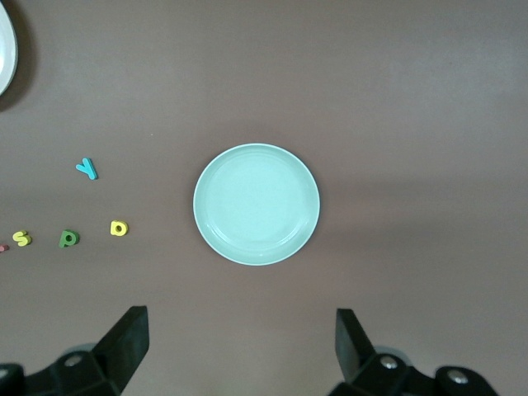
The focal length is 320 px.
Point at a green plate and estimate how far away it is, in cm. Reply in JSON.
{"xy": [256, 193], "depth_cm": 51.9}
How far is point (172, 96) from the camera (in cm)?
48.6
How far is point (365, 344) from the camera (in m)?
0.12
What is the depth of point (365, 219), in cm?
53.8
